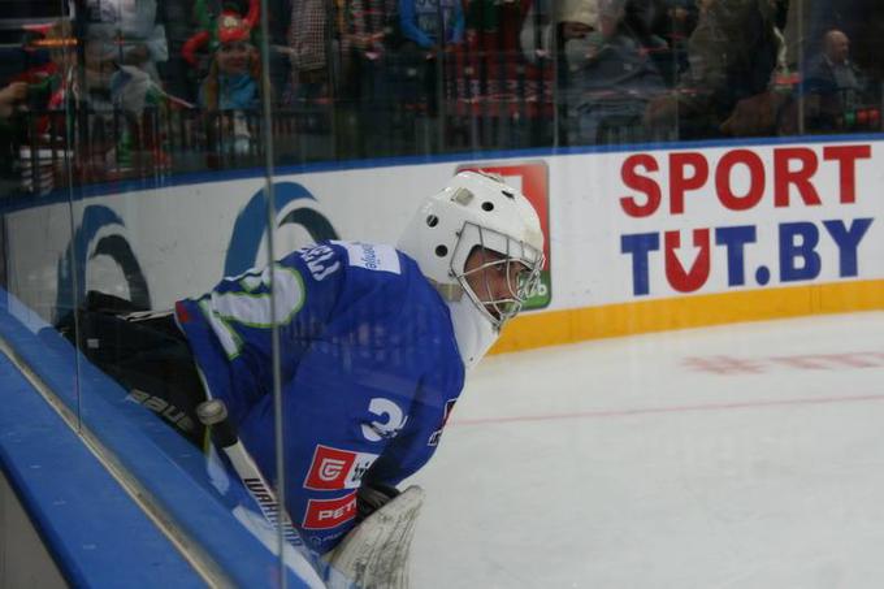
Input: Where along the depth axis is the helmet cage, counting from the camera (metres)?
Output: 4.1 m.
